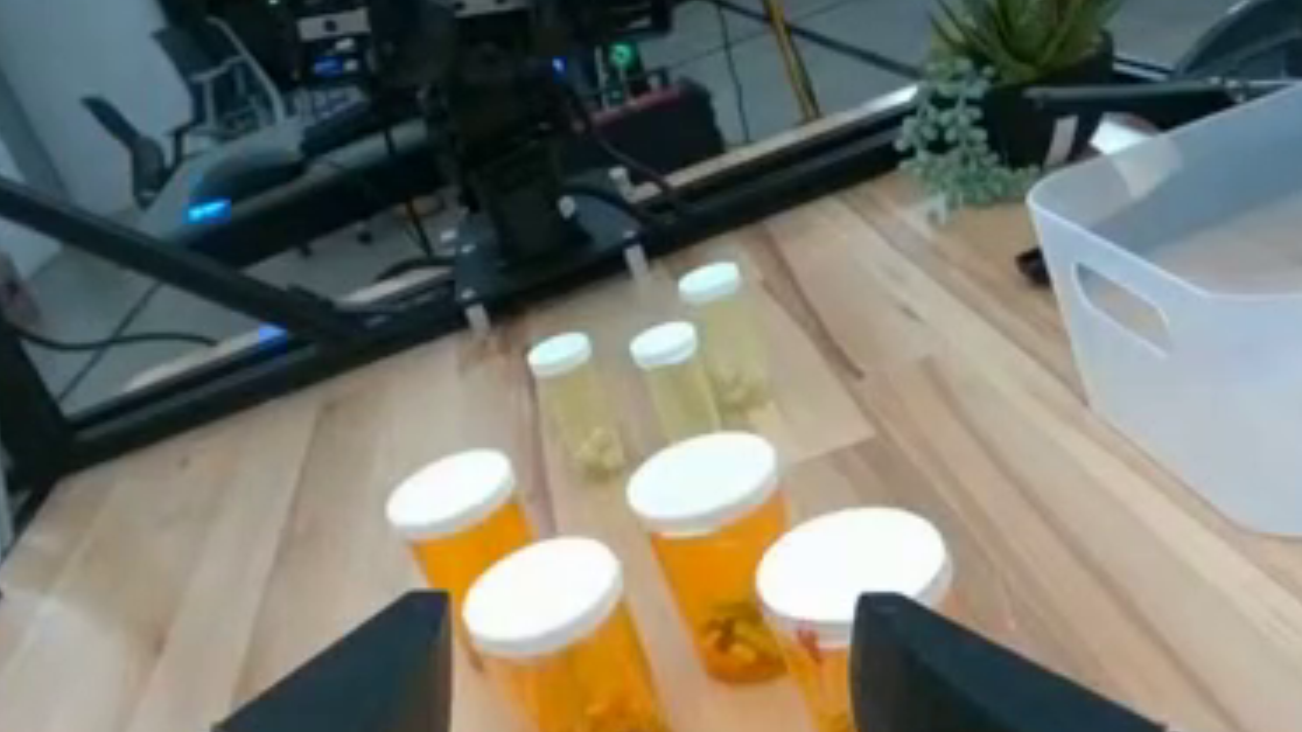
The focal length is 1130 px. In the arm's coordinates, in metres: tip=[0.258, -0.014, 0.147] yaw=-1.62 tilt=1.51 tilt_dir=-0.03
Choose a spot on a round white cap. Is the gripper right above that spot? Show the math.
Round white cap: pixel (453, 492)
Where the gripper would land: below the picture
Error right in the picture ≈ -0.082 m
Error up in the picture ≈ 0.252 m
Picture right, in the arm's axes = (cos(yaw), sin(yaw)) = (cos(-1.62), sin(-1.62)) = (-0.049, -0.999)
Picture up, in the arm's axes = (-sin(yaw), cos(yaw)) = (0.999, -0.049)
Move = error right × picture right + error up × picture up = -0.082 × (-0.049, -0.999) + 0.252 × (0.999, -0.049) = (0.256, 0.070) m
New position = tip + move = (0.258, -0.014) + (0.256, 0.070) = (0.514, 0.056) m
Distance to move = √(0.256² + 0.070²) = 0.265 m
Lined up (within 0.02 m)? 0.265 ≥ 0.02, so no
